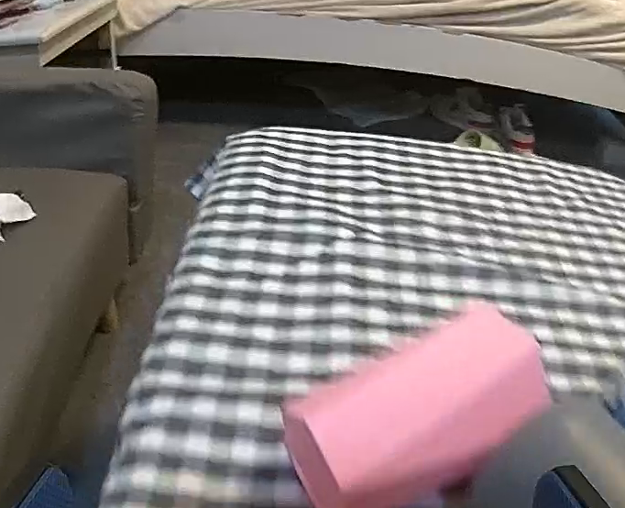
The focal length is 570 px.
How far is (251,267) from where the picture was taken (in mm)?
338

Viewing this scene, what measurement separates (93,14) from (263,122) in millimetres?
664

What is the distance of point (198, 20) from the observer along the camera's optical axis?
145.8 cm

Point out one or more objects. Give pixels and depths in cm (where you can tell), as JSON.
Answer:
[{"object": "grey cup", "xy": [624, 505]}, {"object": "pink faceted cup", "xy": [413, 414], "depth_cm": 19.5}]

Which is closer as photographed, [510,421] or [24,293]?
[510,421]

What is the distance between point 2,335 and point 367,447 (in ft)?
1.684

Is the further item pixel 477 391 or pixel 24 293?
pixel 24 293

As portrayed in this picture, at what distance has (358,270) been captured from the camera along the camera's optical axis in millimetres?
341

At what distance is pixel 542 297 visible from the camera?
0.336 m

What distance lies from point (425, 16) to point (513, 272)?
1286 mm

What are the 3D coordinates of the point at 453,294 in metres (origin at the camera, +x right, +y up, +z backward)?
(0.085, -0.024, -0.332)

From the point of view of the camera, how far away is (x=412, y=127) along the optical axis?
5.919 ft

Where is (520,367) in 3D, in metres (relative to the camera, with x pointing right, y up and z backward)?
(0.081, -0.043, -0.207)

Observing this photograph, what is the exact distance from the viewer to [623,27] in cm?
138.0

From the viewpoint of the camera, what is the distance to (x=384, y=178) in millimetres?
443

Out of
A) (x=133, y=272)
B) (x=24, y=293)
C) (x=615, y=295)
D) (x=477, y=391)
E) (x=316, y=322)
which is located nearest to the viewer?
(x=477, y=391)

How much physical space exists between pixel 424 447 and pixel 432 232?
0.218 m

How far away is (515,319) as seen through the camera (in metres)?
0.319
